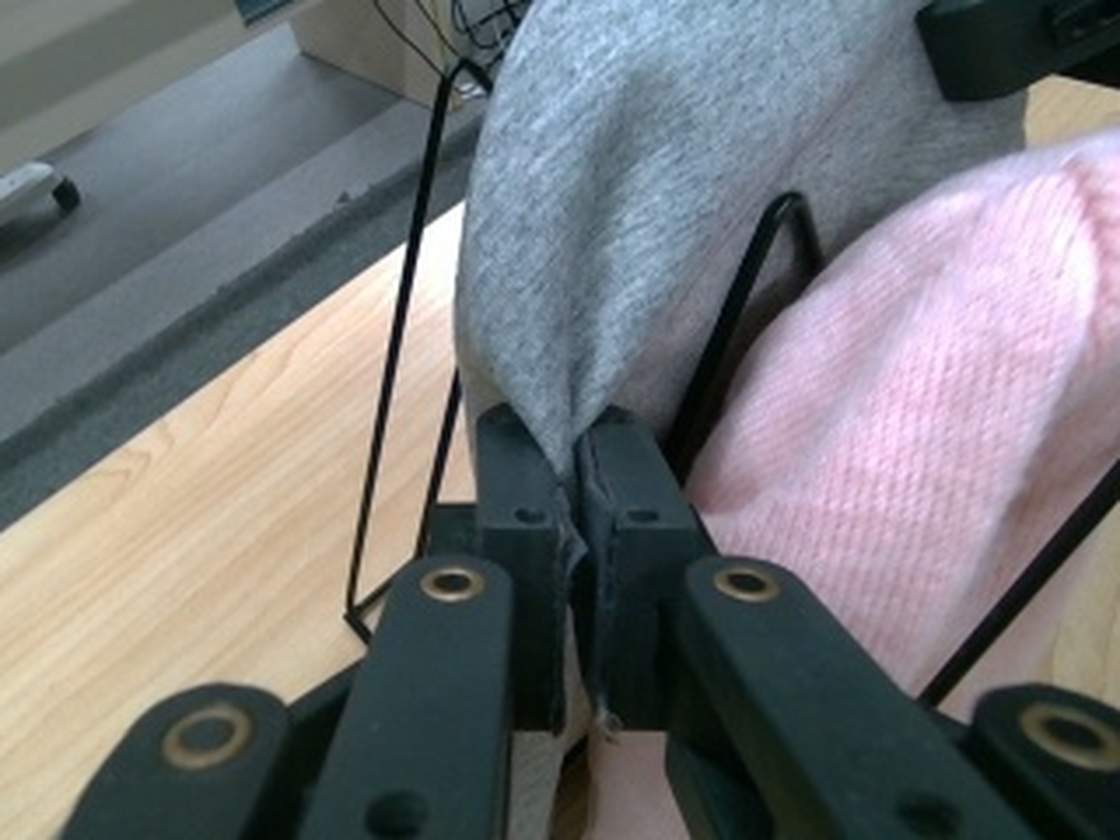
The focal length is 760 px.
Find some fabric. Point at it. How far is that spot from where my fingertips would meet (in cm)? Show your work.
Where the fingertips would meet: at (542, 470), depth ≈ 11.4 cm
Fabric: at (953, 386), depth ≈ 9.6 cm
Forward = object depth − fingertip depth = 9.6 − 11.4 = -1.8 cm
Right of the fingertips ≈ 5.1 cm
Down from the fingertips ≈ -1.2 cm
Straight-line distance = √(forward² + right² + down²) = √((-1.8)² + 5.1² + (-1.2)²) = 5.5 cm
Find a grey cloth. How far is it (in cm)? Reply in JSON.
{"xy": [684, 106], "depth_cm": 9.9}
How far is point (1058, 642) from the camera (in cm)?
24.6
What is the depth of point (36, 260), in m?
1.51
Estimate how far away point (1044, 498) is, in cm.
10.3
